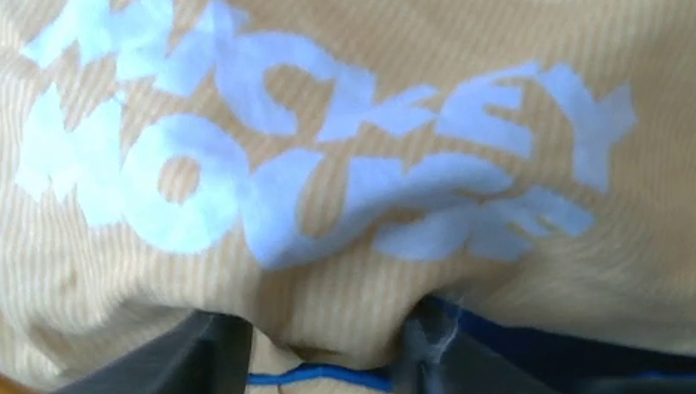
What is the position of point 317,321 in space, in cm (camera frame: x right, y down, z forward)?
(-0.6, 2.3, 12.0)

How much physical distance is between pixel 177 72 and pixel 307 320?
53mm

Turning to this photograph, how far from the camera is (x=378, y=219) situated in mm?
113

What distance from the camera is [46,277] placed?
13.4 cm

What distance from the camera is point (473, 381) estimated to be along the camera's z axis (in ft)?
0.28

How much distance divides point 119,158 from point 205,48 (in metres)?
0.03

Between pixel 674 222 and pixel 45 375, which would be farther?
pixel 45 375

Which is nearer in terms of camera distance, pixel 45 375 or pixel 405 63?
pixel 405 63

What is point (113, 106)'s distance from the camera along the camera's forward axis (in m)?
0.13

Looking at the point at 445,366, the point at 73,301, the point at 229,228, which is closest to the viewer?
the point at 445,366

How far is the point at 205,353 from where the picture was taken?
0.332 ft

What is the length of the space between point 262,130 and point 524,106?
1.82 inches

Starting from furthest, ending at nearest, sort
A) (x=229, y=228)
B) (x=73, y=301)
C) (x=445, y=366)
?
(x=73, y=301), (x=229, y=228), (x=445, y=366)

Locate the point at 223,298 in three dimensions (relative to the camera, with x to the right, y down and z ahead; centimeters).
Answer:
(-2.2, 1.8, 11.4)

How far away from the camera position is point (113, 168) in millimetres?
125

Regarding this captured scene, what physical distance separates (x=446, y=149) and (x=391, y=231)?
0.058 ft

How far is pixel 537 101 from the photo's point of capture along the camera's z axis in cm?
11.1

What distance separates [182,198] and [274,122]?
21 millimetres

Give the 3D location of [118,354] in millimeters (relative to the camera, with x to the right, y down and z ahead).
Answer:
(-50, 35, 140)

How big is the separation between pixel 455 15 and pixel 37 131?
89mm

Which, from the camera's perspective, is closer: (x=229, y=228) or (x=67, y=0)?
(x=229, y=228)

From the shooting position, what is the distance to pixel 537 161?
10.9 cm

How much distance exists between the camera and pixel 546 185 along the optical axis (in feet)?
0.36
